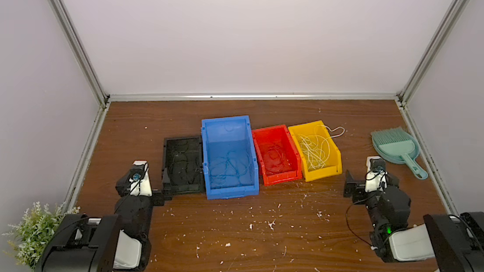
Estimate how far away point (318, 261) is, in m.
0.856
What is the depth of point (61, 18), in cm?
98.0
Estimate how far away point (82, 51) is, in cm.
108.8
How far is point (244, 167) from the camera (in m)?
1.041
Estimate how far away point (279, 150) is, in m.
1.055
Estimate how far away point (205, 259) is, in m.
0.854
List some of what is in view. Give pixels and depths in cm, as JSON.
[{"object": "blue cable", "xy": [234, 168], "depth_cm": 103.7}, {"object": "red cable", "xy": [275, 159], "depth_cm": 105.4}, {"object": "black plastic bin", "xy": [184, 174], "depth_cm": 102.5}, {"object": "yellow plastic bin", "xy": [321, 158], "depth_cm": 104.5}, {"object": "red plastic bin", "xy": [279, 163], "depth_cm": 104.1}, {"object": "small green potted plant", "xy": [28, 236], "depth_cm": 72.2}]
